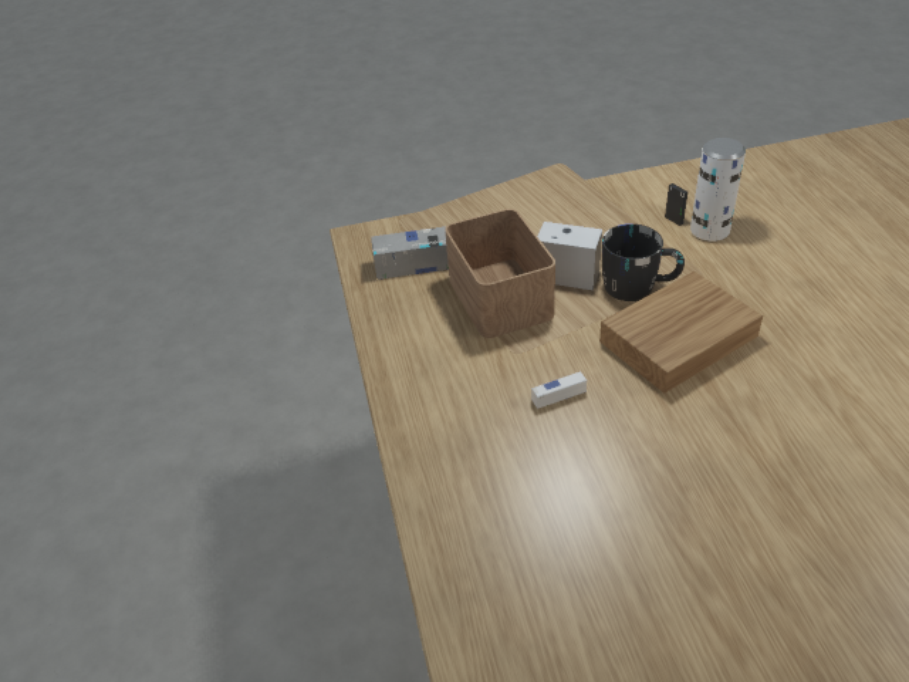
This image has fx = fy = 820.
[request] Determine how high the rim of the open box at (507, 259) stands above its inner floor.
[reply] about 0.081 meters
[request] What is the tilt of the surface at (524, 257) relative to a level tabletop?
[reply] about 89 degrees
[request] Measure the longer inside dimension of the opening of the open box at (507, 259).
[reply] about 0.131 meters
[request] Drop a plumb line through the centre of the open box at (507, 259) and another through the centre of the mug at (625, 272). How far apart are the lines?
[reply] about 0.167 meters
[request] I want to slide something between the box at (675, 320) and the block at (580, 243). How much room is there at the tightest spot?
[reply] about 0.079 meters
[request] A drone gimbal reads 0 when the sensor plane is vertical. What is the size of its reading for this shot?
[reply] about 43 degrees
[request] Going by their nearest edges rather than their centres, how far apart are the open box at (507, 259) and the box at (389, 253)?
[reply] about 0.011 meters
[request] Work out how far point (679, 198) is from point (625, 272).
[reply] about 0.194 meters
